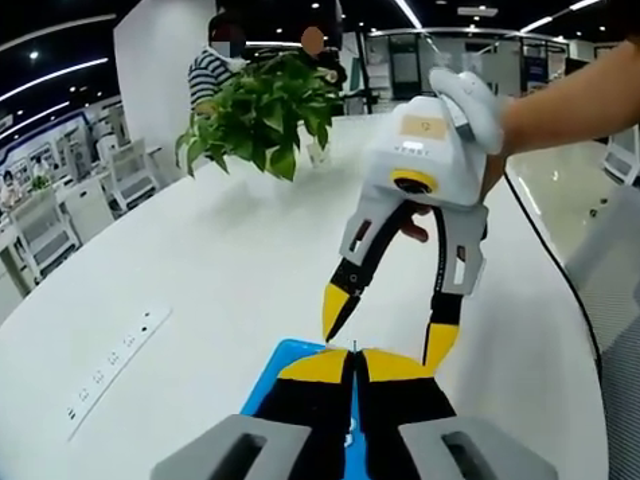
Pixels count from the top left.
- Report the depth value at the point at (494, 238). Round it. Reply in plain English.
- The point at (494, 238) sits 40 centimetres from the camera.
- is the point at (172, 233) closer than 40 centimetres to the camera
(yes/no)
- No.
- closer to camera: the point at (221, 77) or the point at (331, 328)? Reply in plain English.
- Between the point at (331, 328) and the point at (221, 77), the nearer to the camera turns out to be the point at (331, 328).
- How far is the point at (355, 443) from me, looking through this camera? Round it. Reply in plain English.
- The camera is separated from the point at (355, 443) by 20 centimetres.
